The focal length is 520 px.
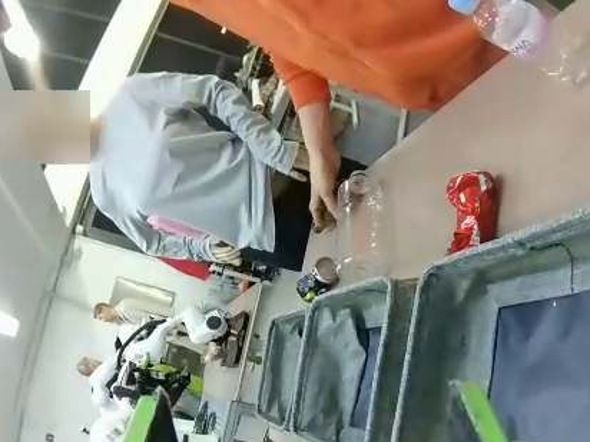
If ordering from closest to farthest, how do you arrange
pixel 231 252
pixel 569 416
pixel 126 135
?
pixel 569 416, pixel 126 135, pixel 231 252

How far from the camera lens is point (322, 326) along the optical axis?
81.7 cm

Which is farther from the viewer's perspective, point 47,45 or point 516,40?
point 47,45

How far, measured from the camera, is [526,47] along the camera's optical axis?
44.2 cm

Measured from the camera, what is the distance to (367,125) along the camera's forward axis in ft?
11.485

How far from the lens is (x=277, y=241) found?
4.620ft

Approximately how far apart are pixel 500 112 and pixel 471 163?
0.080 metres

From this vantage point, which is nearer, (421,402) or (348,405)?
(421,402)

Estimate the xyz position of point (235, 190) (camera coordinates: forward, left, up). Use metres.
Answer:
(1.332, 0.153, 0.078)

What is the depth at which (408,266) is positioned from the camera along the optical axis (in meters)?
0.756

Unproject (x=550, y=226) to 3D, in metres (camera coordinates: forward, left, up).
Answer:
(0.354, -0.189, -0.002)

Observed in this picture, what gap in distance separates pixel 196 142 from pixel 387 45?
26.03 inches

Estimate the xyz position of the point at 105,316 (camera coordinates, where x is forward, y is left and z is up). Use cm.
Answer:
(497.9, 193.1, -95.2)

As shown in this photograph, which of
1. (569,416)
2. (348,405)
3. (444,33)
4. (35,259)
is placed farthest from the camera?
(35,259)

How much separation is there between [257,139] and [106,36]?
9.246ft

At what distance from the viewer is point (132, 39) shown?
3483 millimetres

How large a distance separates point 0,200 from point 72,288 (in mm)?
1797

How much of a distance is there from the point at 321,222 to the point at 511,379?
76.5 centimetres

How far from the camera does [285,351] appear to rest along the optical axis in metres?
1.118

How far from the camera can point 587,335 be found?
1.222ft

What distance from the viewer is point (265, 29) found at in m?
0.772

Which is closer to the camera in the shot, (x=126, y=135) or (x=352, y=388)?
(x=352, y=388)

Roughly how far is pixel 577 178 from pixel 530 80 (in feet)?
0.581
